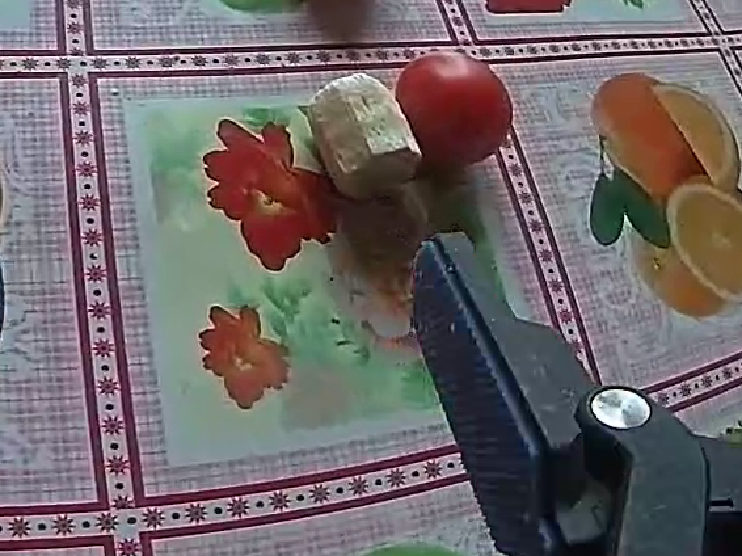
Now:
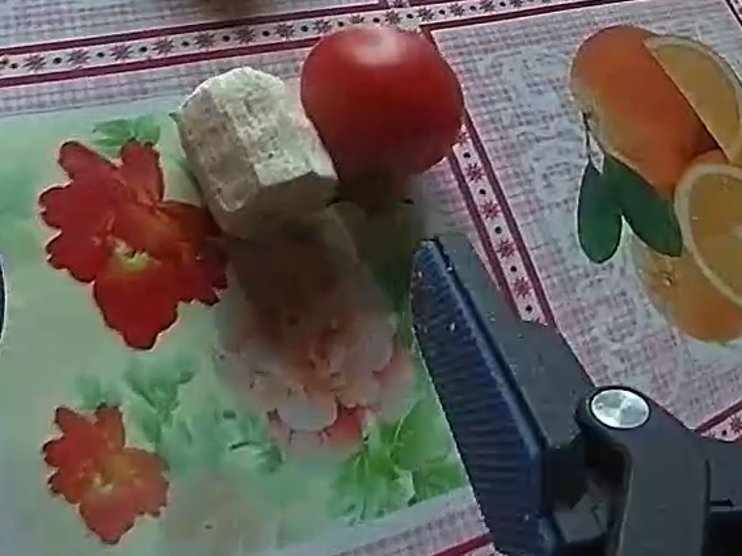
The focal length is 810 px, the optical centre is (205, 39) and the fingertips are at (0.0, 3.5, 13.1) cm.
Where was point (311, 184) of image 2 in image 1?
[405, 157]
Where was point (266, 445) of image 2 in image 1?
[360, 345]
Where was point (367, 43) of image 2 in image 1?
[447, 66]
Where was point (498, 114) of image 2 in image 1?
[535, 130]
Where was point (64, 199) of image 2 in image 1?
[221, 160]
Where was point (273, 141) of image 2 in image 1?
[381, 124]
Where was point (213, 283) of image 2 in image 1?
[326, 228]
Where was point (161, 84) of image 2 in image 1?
[292, 85]
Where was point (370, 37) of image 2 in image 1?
[449, 61]
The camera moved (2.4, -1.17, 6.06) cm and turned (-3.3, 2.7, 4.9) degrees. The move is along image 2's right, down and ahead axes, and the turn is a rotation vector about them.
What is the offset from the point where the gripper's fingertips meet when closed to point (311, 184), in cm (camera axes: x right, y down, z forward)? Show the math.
Match in image 1: (405, 157)
Lens distortion: small
With the camera's turn undone = (405, 157) rotated by (3.3, -2.7, -4.9) degrees = (371, 93)
Disparity in y = 93 - 184 = -91 px
Pixels from centre = 93 - 39 = 54 px
Depth = (focal length * move down - pixels from centre * move ahead) / disparity = (810 * (-1.17) - 54 * 6.06) / (-91) = (-947.7 - 327.24) / (-91) = -1274.94 / (-91) = 14.0 cm
Right of the camera = (x - centre x) * depth / focal length = (311 - 205) * 14.0 / 810 = 1.8 cm
Down from the camera = (y - centre y) * depth / focal length = (184 - 39) * 14.0 / 810 = 2.5 cm
From the fingertips = (right, down, depth) - fingertips = (1.8, 2.5, 14.0) - (0.0, 3.5, 13.1) = (1.8, -1.0, 0.9) cm
If I closed now, would that point be between the fingertips? maybe
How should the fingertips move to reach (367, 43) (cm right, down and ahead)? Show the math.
Match in image 1: (447, 66)
Lens distortion: small
With the camera's turn undone = (447, 66) rotated by (3.3, -2.7, -4.9) degrees = (406, 0)
Disparity in y = 0 - 43 = -43 px
Pixels from centre = 0 - 39 = -39 px
Depth = (focal length * move down - pixels from centre * move ahead) / disparity = (810 * (-1.17) - (-39) * 6.06) / (-43) = (-947.7 - (-236.34)) / (-43) = -711.36 / (-43) = 16.5 cm
Right of the camera = (x - centre x) * depth / focal length = (367 - 205) * 16.5 / 810 = 3.3 cm
Down from the camera = (y - centre y) * depth / focal length = (43 - 39) * 16.5 / 810 = 0.1 cm
From the fingertips = (right, down, depth) - fingertips = (3.3, 0.1, 16.5) - (0.0, 3.5, 13.1) = (3.3, -3.4, 3.4) cm
If I closed now, would that point be between the fingertips? no
